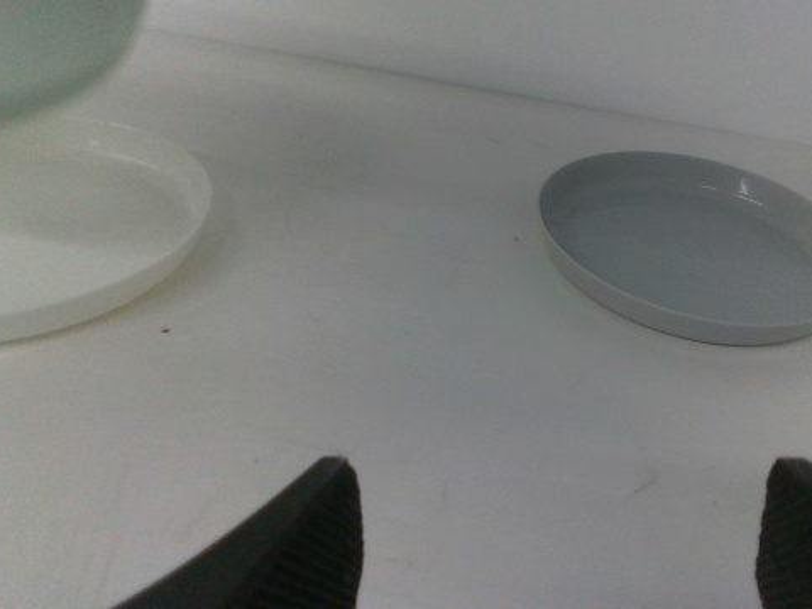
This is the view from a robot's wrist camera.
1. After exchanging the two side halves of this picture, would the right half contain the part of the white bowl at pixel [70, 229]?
yes
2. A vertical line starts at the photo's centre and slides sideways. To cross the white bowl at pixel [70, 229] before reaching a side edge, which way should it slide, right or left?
left
